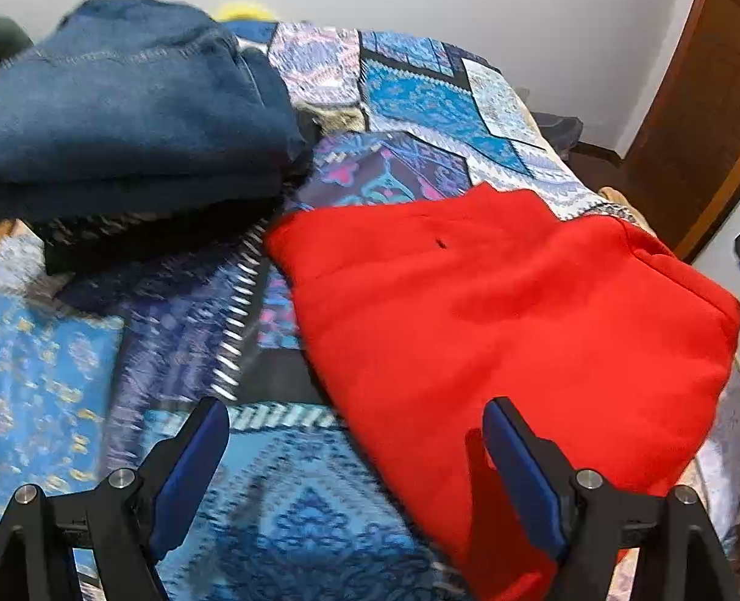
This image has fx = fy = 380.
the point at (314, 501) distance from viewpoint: 16.0 cm.
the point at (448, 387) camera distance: 15.6 cm.
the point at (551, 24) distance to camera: 121.1 cm.
